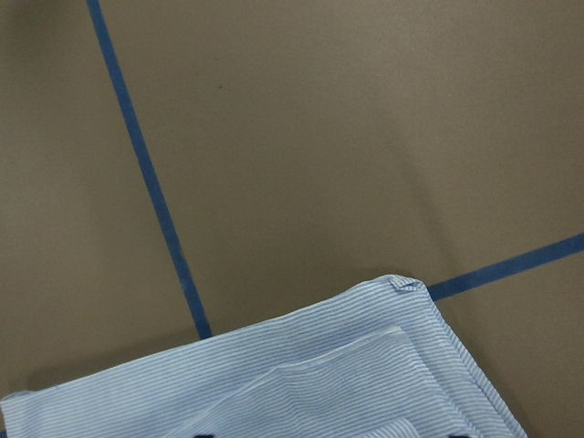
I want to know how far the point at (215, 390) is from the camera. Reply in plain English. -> Somewhere near 28.0 centimetres.
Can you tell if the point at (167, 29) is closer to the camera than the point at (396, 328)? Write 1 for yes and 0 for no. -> 0
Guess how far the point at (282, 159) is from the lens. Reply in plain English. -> Close to 28.8 centimetres.
